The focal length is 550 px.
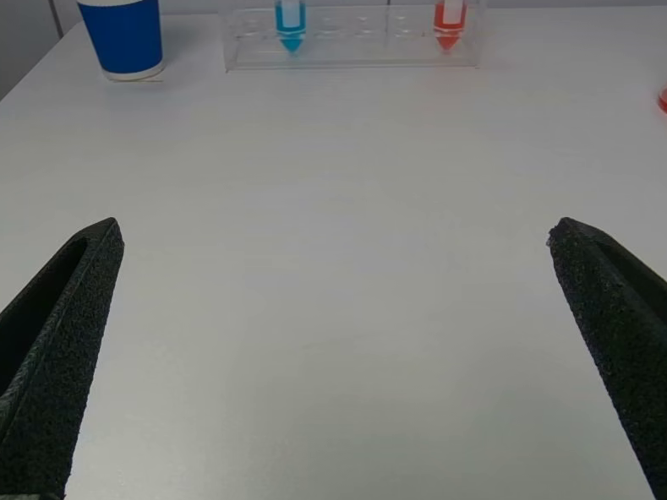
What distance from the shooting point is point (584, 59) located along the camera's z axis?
0.537m

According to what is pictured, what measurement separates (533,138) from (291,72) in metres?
0.227

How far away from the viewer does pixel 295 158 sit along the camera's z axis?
1.298 feet

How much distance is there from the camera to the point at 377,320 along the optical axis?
27.9 centimetres

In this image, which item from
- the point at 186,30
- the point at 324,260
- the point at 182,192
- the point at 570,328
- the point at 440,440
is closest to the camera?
the point at 440,440

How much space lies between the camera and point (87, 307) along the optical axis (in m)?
0.095

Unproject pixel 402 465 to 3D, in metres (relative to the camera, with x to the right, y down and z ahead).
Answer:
(0.027, 0.087, 0.221)

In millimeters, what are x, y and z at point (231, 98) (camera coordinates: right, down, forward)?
(-90, -132, 468)

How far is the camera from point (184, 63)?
52.8 cm

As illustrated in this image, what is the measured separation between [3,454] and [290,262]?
246 millimetres

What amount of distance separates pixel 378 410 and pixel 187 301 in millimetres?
116

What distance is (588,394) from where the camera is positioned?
250 mm

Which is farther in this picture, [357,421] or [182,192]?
[182,192]

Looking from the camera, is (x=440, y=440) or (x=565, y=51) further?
(x=565, y=51)

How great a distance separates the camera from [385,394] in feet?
0.809

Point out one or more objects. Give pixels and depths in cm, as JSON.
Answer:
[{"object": "red tube", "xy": [451, 4], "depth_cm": 49.1}, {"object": "blue tube", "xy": [288, 4], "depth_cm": 48.6}]

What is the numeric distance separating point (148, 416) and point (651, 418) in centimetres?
20.1

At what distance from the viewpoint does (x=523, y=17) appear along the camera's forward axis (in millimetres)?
632
